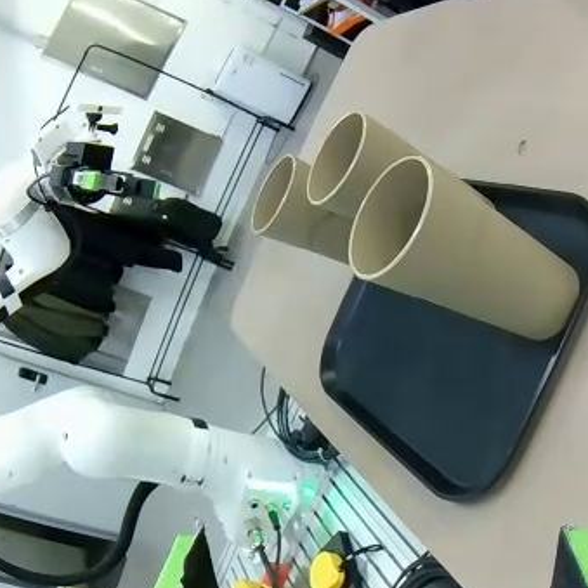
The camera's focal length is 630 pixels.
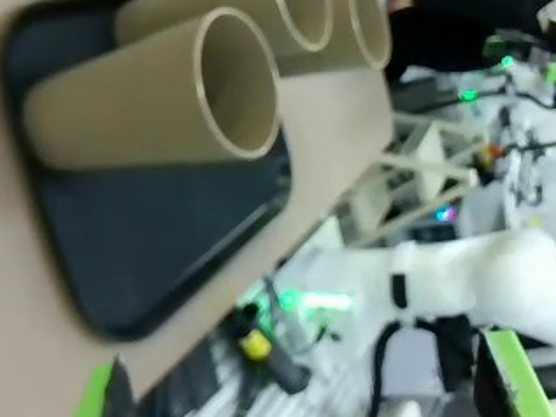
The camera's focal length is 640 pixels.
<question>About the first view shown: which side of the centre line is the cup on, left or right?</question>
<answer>Right.</answer>
